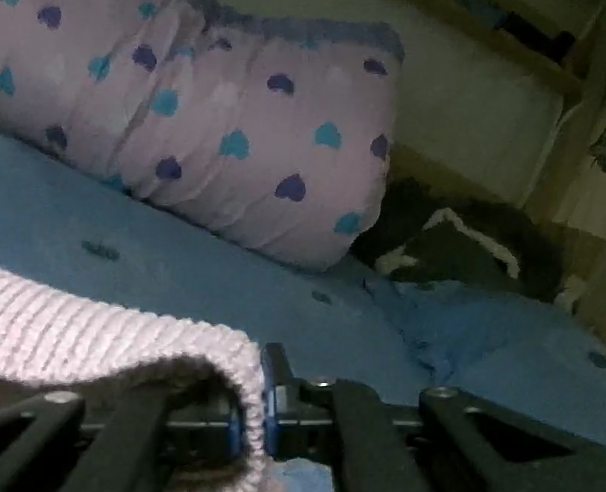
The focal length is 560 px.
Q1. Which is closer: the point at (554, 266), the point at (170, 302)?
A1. point at (170, 302)

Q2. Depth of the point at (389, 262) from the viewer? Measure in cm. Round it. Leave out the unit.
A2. 115

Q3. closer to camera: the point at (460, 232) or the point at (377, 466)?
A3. point at (377, 466)

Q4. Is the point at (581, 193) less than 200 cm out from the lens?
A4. yes

